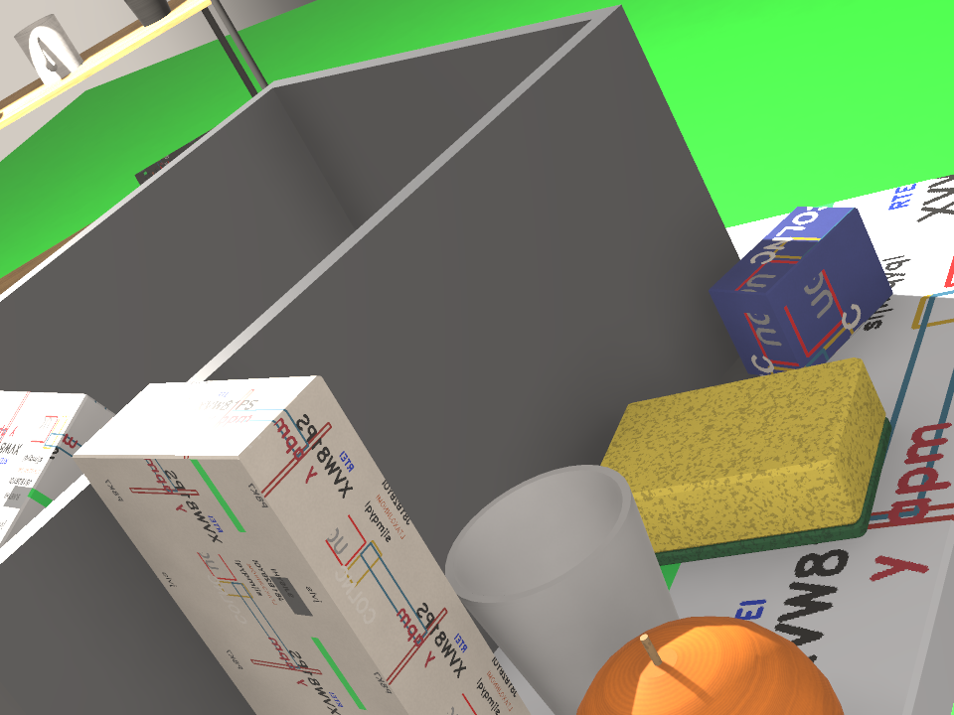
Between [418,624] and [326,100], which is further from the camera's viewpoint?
[326,100]

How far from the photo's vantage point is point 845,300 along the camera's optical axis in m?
0.706

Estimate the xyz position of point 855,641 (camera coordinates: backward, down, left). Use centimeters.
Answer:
(-54.6, 9.7, -12.9)

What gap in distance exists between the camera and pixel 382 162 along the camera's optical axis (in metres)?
0.851

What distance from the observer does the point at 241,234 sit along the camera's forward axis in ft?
2.810

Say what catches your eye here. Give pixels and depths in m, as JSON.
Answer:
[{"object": "box", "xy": [802, 290], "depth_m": 0.690}, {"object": "sponge", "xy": [755, 462], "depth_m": 0.597}]

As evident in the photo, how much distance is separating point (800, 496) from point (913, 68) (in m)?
2.450

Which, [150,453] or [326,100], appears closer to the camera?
[150,453]

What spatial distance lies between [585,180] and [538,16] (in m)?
3.783

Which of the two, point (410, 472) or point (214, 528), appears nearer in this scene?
point (214, 528)

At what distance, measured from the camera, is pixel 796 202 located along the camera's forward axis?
264.5cm

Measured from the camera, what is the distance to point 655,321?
704 millimetres

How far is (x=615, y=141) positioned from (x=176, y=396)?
0.258 m

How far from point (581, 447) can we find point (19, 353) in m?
0.285

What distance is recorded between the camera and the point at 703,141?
10.023 ft

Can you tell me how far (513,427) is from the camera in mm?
647

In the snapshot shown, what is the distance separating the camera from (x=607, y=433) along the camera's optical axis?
2.244ft

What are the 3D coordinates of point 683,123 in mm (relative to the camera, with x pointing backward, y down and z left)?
(-3182, -466, -410)
